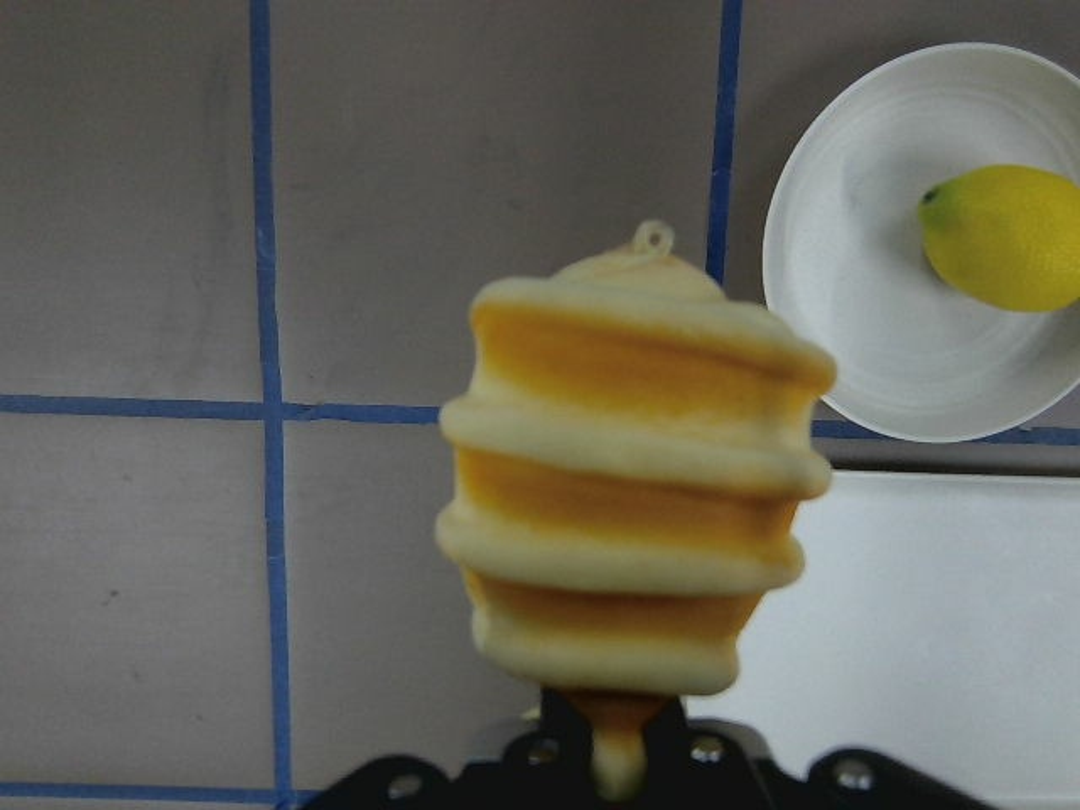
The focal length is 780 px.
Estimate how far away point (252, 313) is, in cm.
42.1
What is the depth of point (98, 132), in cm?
40.1
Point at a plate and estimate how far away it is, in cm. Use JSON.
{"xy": [939, 367], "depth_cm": 43.3}
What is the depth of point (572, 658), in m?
0.128
